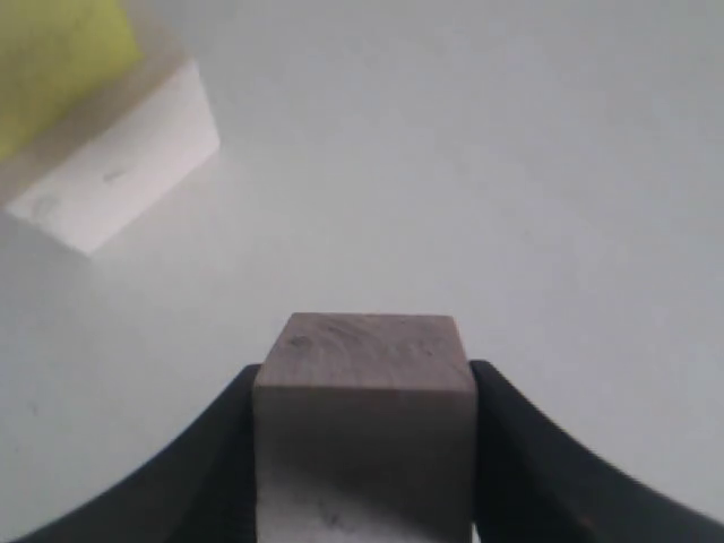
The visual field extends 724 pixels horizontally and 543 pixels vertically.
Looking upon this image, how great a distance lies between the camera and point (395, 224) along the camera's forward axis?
287 millimetres

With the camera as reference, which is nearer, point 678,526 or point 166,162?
point 678,526

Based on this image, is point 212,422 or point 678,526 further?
point 212,422

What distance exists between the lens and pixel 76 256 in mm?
268

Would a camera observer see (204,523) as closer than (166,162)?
Yes

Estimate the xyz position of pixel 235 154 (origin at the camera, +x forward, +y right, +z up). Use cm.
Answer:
(28.5, -6.3, 4.9)

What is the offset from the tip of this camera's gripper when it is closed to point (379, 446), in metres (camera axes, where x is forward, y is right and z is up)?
(-0.029, 0.002, 0.002)

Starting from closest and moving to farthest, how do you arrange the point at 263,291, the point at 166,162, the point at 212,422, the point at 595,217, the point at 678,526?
the point at 678,526
the point at 212,422
the point at 166,162
the point at 263,291
the point at 595,217

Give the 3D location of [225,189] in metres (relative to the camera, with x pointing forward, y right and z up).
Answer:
(0.281, -0.068, 0.031)

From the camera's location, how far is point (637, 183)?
30.3cm

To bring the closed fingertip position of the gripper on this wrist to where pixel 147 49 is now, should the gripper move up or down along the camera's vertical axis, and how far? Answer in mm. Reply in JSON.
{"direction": "up", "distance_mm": 106}

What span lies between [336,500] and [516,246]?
9.41 inches

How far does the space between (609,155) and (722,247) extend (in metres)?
0.08

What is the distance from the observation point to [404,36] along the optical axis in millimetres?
305

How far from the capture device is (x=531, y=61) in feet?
1.02

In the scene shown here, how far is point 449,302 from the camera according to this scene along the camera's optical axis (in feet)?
0.92

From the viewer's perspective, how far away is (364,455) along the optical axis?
89 millimetres

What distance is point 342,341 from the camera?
0.11 metres

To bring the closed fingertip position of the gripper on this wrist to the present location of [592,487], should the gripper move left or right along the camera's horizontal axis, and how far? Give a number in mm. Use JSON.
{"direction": "right", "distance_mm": 27}

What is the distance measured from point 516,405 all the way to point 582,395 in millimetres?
209

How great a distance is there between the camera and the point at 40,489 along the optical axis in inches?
9.77

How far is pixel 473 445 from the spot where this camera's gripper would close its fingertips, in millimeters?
33

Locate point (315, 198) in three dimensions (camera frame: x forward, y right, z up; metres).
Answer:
(0.285, -0.023, 0.026)

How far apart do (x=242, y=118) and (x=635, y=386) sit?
0.24 metres

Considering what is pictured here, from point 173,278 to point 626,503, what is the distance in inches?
9.40

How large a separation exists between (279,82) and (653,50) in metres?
0.21

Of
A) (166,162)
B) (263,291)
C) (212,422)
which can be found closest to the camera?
(212,422)
